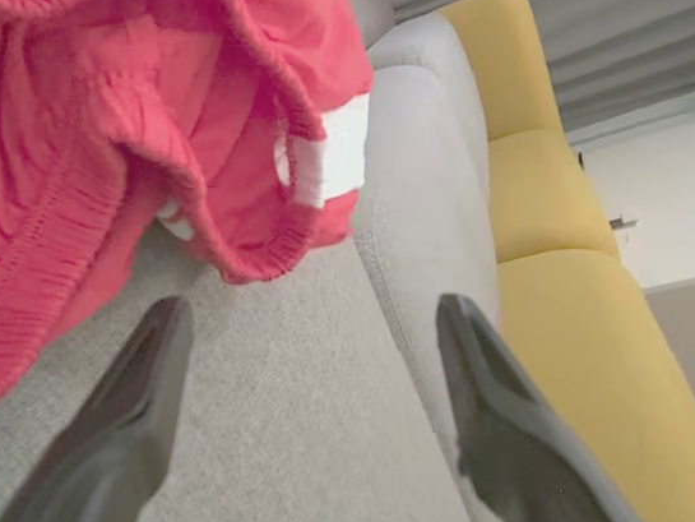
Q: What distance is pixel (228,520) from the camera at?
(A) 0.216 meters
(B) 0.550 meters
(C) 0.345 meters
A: (A) 0.216 meters
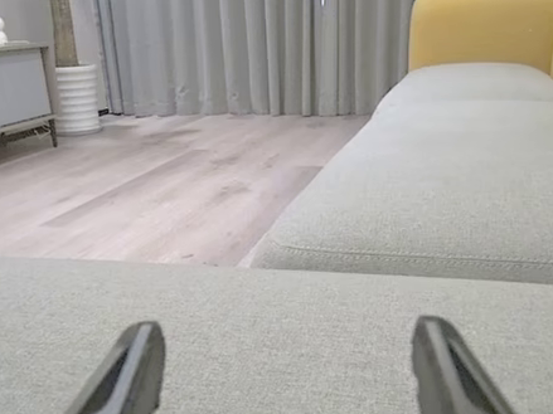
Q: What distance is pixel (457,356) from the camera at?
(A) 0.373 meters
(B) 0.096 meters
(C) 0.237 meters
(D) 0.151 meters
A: (B) 0.096 meters
